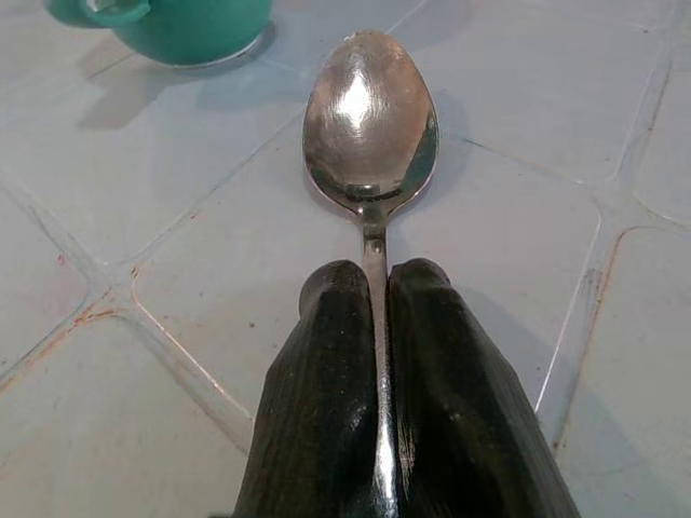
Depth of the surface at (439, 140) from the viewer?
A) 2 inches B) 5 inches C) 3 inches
B)
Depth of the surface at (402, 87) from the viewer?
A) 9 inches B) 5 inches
B)
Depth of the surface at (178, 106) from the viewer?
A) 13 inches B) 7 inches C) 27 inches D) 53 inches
B)
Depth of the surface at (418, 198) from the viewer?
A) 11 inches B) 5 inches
B)
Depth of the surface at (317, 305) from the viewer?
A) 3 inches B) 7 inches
A)
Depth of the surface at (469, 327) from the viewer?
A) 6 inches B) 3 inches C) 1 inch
B)
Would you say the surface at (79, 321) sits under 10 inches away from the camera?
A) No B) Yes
B)
